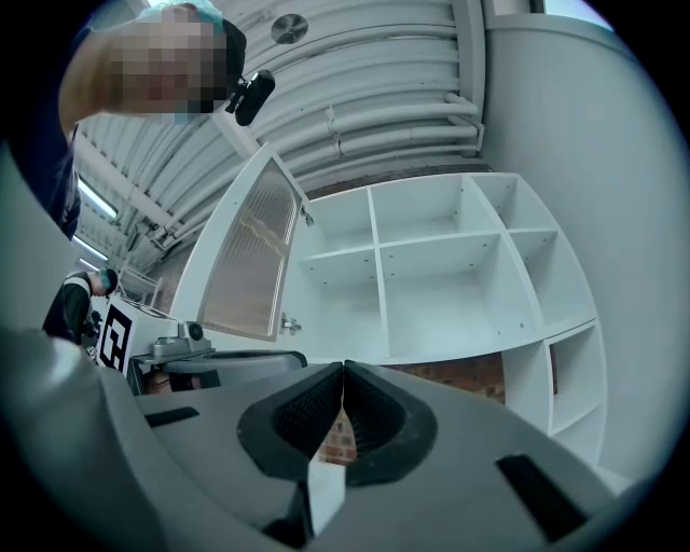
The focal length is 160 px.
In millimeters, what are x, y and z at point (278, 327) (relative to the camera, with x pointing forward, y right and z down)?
(417, -182, 130)

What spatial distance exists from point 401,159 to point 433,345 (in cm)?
129.6

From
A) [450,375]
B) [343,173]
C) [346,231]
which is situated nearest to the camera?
[450,375]

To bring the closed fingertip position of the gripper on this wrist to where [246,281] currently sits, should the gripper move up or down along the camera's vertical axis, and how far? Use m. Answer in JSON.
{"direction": "up", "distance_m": 0.048}

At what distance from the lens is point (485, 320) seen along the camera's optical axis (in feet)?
1.62

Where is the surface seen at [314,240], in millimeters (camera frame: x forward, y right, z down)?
(711, -140, -173)

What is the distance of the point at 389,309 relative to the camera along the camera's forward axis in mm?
624

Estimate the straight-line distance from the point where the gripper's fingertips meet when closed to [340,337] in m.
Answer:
0.56

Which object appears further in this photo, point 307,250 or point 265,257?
point 307,250

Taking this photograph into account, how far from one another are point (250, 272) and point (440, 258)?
1.898ft

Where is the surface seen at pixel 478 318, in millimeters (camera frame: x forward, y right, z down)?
(506, 497, 146)

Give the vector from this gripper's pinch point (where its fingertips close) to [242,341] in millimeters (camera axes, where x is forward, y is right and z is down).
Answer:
(199, -216, 80)

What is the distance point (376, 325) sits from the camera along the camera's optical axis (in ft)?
2.02

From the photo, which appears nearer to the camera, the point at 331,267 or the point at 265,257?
the point at 265,257

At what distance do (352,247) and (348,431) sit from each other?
82.7 centimetres

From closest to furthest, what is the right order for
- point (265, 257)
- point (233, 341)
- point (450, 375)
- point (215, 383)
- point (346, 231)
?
point (215, 383) < point (233, 341) < point (265, 257) < point (450, 375) < point (346, 231)

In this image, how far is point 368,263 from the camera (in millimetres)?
548

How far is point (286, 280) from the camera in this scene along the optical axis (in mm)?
490

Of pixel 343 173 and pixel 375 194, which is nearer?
pixel 375 194

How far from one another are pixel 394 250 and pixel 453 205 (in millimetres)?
474

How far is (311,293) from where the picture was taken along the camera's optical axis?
62.3 centimetres

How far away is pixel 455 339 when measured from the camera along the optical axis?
0.51 m

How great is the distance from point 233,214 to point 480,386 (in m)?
0.97

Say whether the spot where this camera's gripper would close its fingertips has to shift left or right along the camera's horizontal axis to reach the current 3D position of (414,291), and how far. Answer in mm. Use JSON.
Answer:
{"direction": "right", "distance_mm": 283}

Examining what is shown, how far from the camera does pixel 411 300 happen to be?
24.19 inches

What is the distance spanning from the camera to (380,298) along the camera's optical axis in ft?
1.30

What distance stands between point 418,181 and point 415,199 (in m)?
0.09
